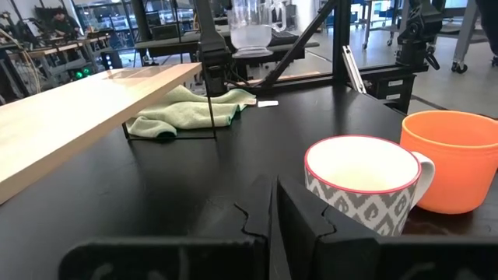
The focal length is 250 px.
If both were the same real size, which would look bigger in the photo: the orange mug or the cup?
the cup
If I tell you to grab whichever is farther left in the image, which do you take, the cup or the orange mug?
the cup
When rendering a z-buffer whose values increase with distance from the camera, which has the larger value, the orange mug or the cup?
the orange mug
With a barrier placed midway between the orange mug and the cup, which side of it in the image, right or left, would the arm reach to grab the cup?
left
